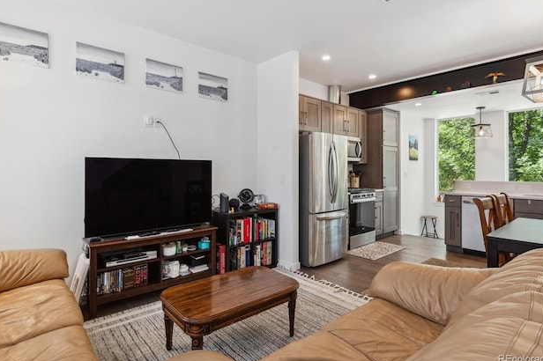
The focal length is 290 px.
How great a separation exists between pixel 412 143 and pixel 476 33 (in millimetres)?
3306

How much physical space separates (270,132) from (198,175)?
1247mm

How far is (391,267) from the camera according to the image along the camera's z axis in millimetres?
1888

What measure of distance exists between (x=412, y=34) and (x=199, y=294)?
3480mm

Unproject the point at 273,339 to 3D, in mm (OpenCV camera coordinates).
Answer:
(17, 1186, 2170)

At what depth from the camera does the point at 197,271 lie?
317 centimetres

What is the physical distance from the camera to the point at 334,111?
494cm

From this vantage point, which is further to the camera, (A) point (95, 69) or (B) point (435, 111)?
(B) point (435, 111)

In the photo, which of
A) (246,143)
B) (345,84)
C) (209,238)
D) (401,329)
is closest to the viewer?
(401,329)

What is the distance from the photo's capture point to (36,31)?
2564 mm

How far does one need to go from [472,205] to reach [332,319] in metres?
3.36

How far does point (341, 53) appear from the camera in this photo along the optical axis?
12.6 ft

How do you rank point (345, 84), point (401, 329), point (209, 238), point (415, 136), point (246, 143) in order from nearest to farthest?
point (401, 329), point (209, 238), point (246, 143), point (345, 84), point (415, 136)

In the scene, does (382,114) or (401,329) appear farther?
(382,114)

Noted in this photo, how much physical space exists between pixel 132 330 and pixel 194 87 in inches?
104

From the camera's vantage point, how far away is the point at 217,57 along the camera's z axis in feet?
12.4

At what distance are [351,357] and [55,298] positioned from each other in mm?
1753

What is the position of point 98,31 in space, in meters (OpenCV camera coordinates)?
(-1.71, -1.48, 2.87)

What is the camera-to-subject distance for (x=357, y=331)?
4.66 ft

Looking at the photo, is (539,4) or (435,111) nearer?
(539,4)

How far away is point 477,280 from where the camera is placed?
5.06 feet

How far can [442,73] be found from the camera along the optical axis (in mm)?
4449

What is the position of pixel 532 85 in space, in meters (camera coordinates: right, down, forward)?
(2.25, -0.82, 2.47)
